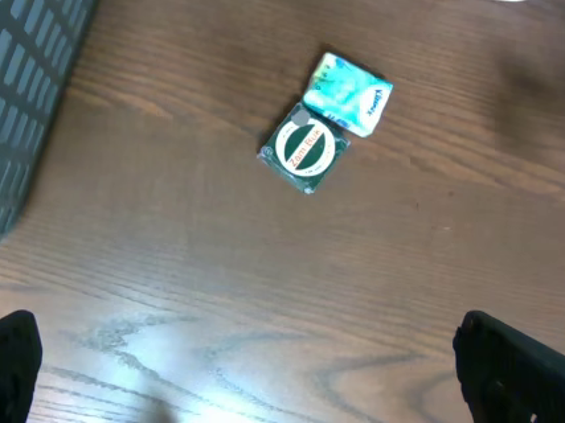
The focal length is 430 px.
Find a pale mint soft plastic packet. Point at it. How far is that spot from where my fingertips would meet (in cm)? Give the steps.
Where the fingertips would meet: pixel (239, 337), depth ≈ 9.5 cm
Pale mint soft plastic packet: pixel (348, 94), depth ≈ 40.1 cm
Forward = object depth − fingertip depth = 40.1 − 9.5 = 30.6 cm
Right of the fingertips ≈ 9.9 cm
Down from the fingertips ≈ -11.9 cm
Straight-line distance = √(forward² + right² + down²) = √(30.6² + 9.9² + (-11.9)²) = 34.3 cm
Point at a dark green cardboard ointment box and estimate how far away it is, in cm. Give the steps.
Pixel: (301, 152)
Edges: (282, 176), (326, 120)
Size in the image = √((326 − 282)² + (176 − 120)²) = 71 px
Physical size ≈ 6.7 cm
Depth = focal length × physical size ÷ size in the image = 430 × 6.7 ÷ 71 = 40.6 cm
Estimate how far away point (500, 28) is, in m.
0.457
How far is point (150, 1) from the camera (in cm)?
42.8
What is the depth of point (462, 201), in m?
0.437
